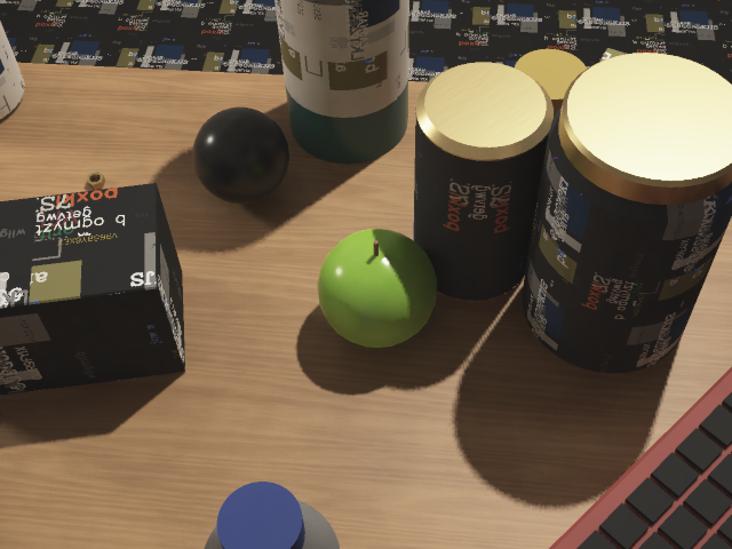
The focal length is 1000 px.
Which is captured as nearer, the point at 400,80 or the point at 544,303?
the point at 544,303

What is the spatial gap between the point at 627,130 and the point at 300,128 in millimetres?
245

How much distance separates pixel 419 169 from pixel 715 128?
0.143m

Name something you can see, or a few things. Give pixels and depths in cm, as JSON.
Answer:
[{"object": "can", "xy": [478, 175], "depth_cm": 47.1}, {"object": "ball", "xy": [240, 156], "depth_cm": 56.2}, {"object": "jar", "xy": [629, 211], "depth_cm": 42.4}]

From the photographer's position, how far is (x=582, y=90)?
442 mm

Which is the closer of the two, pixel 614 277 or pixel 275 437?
pixel 614 277

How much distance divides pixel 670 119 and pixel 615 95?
2.6 cm

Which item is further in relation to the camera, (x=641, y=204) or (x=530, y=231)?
(x=530, y=231)

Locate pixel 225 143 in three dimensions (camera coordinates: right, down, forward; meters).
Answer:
(-0.079, -0.074, 0.562)

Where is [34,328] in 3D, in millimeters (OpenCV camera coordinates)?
(-161, 26, 486)

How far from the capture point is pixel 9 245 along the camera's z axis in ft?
1.611

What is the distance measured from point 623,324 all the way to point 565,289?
3.3cm

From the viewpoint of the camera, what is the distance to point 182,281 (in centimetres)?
57.0

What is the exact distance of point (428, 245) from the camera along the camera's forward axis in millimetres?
533

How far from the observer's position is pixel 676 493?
0.469 m

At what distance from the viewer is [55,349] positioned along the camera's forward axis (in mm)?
502

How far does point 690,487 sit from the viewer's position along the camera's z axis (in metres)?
0.474

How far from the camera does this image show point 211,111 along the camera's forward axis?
65.4 centimetres
